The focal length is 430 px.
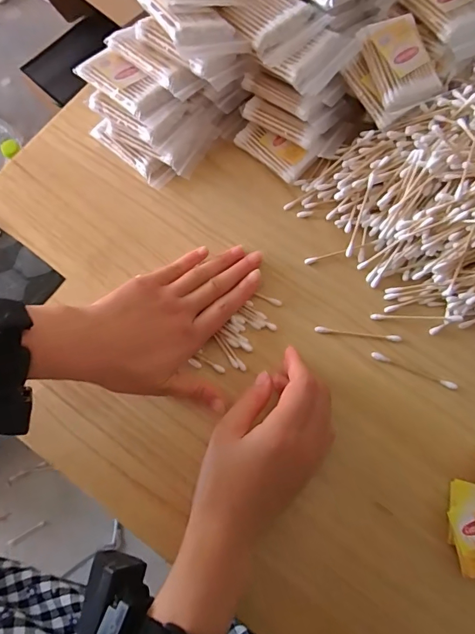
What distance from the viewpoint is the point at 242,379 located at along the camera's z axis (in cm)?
35.9

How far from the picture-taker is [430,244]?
13.88 inches

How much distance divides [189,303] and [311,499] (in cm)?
18.1

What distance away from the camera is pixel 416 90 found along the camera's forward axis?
1.194 ft

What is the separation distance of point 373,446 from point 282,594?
0.421 feet

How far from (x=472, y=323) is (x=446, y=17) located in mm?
260

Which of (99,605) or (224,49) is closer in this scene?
(99,605)

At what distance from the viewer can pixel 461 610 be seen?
0.325 m

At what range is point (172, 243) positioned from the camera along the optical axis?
1.296ft

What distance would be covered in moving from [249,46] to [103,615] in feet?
1.407

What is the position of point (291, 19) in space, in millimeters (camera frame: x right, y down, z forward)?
(44, -241, 347)

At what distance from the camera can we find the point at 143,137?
14.71 inches

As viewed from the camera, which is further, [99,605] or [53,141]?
[53,141]

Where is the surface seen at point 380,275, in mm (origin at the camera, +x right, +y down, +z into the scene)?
(125, -36, 382)

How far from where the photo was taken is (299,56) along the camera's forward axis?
0.352m

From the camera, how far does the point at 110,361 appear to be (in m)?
0.301

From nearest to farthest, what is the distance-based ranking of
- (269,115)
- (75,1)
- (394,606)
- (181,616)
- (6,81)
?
(181,616) < (394,606) < (269,115) < (75,1) < (6,81)

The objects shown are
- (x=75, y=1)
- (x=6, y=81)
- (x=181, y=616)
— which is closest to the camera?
(x=181, y=616)

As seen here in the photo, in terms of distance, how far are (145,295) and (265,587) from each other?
0.772ft

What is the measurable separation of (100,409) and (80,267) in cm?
13.1

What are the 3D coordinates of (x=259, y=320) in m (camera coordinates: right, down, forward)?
(0.019, 0.003, 0.371)

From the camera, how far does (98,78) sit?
365mm
